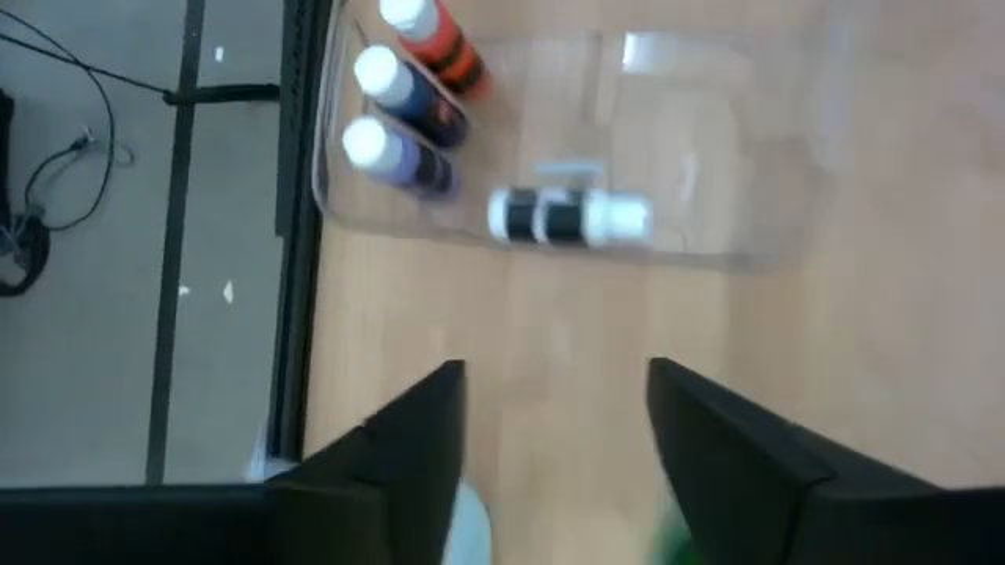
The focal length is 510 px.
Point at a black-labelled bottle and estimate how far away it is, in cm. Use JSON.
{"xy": [402, 93], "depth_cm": 28.2}
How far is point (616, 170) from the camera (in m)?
0.339
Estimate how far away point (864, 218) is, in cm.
29.8
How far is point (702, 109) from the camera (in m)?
0.326
